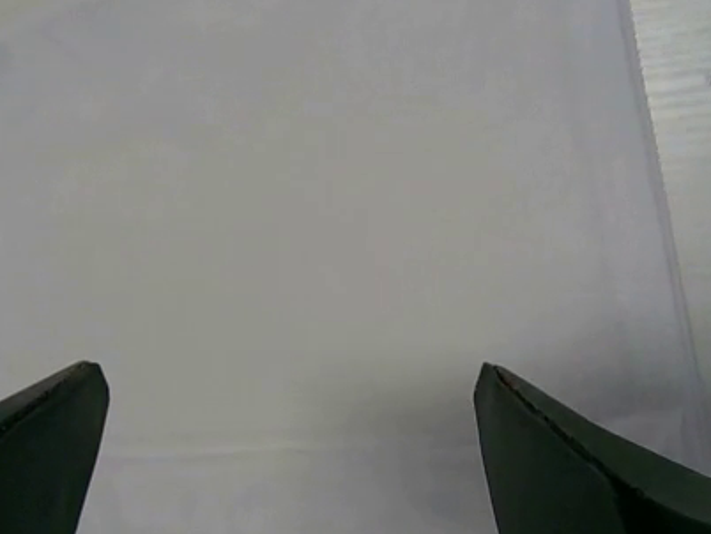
**Question:** Ranking the surface at (542,423) and the surface at (397,480) by distance from the camera, which comes out farther?
**Answer:** surface at (397,480)

**Question:** between the surface at (710,32) and the surface at (252,511) which is further from camera
**Answer:** surface at (252,511)

**Question:** checking depth order, the surface at (435,400) or the surface at (542,402) nearer the camera?
**Answer:** surface at (542,402)

